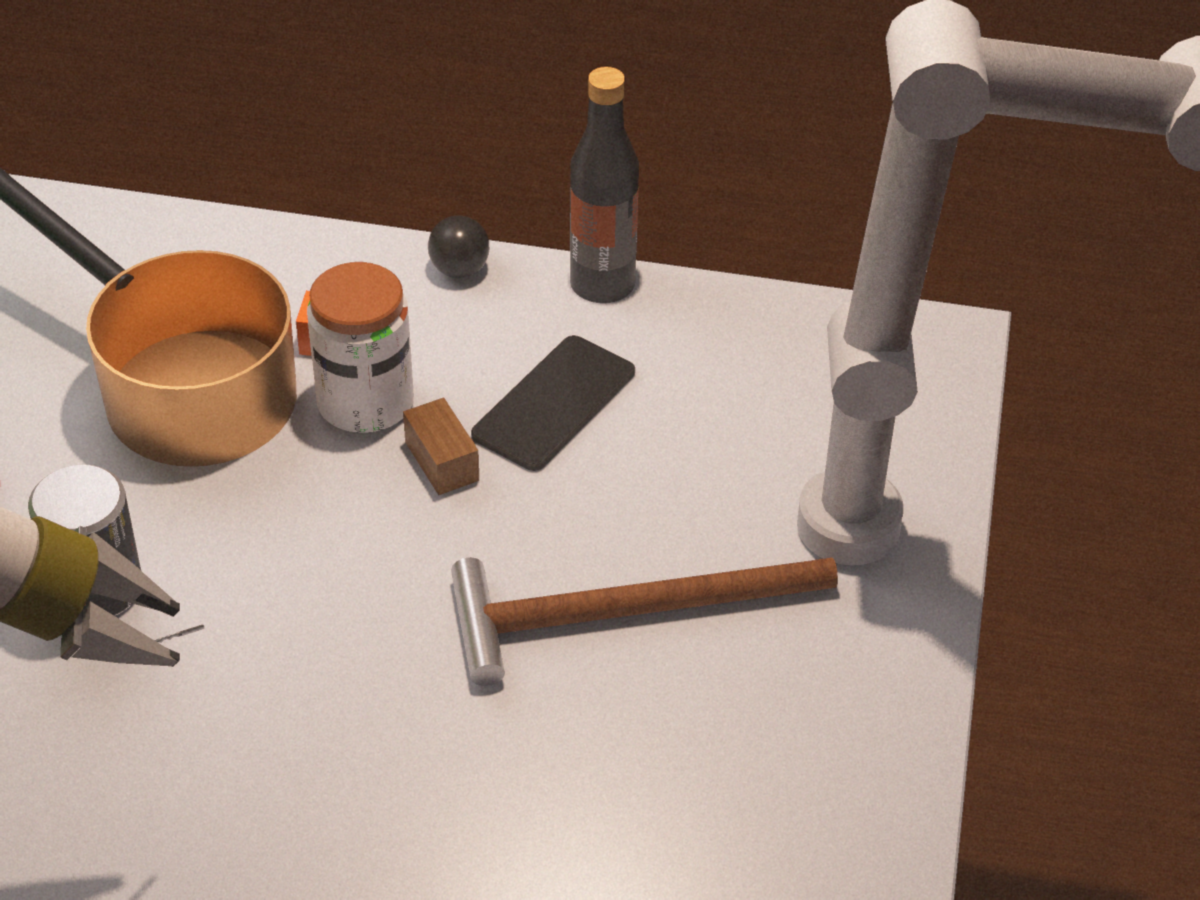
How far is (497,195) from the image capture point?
3.622m

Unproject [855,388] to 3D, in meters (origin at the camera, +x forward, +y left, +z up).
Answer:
(1.722, -0.192, 0.046)

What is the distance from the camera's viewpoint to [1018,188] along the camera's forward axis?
3.651 metres

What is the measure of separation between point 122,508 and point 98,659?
26.3cm

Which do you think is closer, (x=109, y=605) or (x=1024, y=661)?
(x=109, y=605)

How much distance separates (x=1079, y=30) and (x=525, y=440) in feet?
7.552

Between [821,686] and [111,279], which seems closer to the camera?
[821,686]

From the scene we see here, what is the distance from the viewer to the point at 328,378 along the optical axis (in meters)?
1.916

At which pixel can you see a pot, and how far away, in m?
(181,344), 2.025 m

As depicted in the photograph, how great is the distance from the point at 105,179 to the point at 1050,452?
5.053 ft

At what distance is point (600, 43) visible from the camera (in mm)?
3899

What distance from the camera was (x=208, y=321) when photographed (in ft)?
6.660

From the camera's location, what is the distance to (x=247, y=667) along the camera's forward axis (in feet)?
5.852

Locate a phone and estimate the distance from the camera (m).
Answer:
[553,402], 1.976 m

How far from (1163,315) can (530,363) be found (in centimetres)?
170.1

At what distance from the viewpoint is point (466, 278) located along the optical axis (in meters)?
2.096

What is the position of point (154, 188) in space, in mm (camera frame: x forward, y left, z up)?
(3622, 706, 414)

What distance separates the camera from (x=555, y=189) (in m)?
3.634

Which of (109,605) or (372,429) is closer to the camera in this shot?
(109,605)
